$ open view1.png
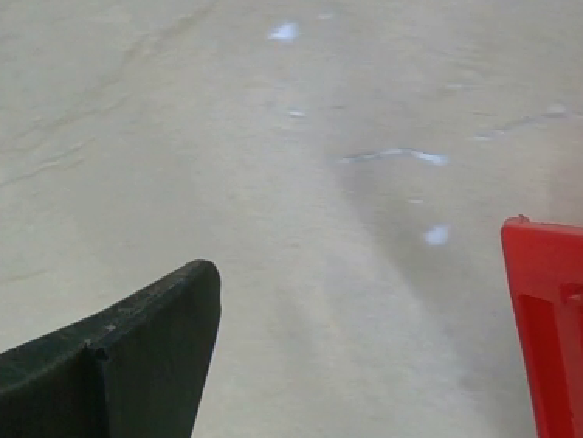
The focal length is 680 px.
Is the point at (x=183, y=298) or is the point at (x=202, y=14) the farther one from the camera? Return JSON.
{"answer": "point at (x=202, y=14)"}

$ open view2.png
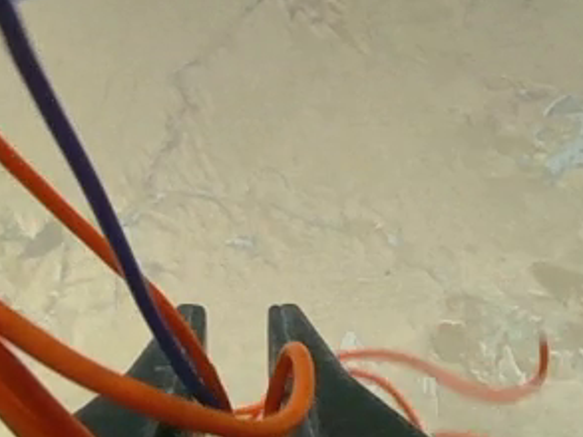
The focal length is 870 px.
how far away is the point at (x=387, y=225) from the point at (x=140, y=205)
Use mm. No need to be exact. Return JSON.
{"answer_mm": 96}

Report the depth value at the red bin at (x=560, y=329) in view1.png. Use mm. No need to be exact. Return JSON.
{"answer_mm": 131}

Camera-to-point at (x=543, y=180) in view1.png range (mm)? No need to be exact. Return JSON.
{"answer_mm": 169}

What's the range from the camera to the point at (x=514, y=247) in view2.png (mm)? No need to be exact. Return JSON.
{"answer_mm": 275}

